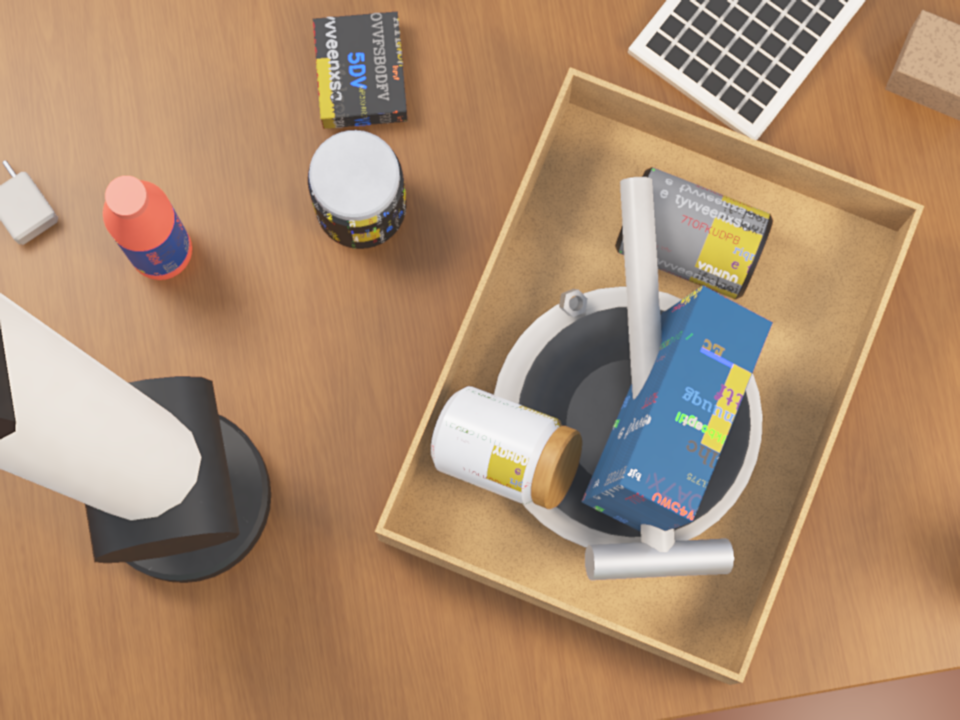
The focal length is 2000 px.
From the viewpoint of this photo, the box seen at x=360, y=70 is 1.64 m away.
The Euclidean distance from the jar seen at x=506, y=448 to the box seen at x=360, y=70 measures 0.35 m.
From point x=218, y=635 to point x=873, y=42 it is 0.73 m.
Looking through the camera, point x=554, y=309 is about 1.61 m away.
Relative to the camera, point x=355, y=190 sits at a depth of 1.55 m.
